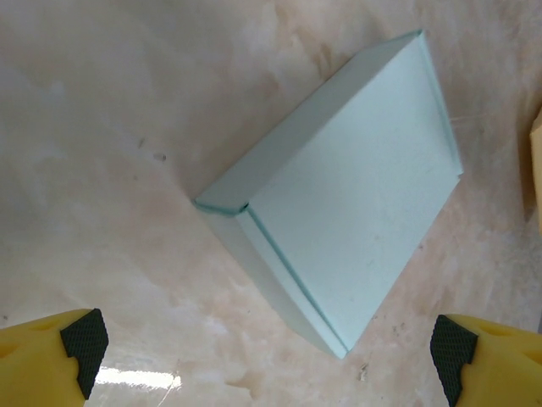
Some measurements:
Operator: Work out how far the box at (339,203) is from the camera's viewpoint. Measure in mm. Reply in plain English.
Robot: 154 millimeters or so.
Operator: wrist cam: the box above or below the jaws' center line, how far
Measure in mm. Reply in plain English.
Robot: Go 5 millimeters up.
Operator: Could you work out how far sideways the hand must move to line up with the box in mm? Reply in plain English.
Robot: 33 millimeters right to line up with the box.
